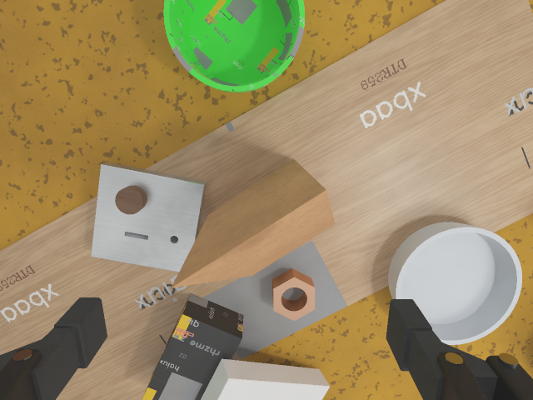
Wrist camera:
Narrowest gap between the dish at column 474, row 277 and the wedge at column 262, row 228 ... 6.5 centimeters
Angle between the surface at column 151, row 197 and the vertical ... 89°
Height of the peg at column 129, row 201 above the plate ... 1.2 centimeters
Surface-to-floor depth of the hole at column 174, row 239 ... 1.4 centimeters
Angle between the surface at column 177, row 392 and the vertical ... 90°
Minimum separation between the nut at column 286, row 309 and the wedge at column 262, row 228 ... 1.4 centimeters
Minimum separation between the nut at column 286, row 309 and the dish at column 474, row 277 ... 7.2 centimeters
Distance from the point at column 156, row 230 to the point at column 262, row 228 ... 16.4 centimeters
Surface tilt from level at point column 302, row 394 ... 22°
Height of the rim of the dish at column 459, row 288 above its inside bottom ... 2.3 centimeters
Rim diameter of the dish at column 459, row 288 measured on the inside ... 10.6 centimeters
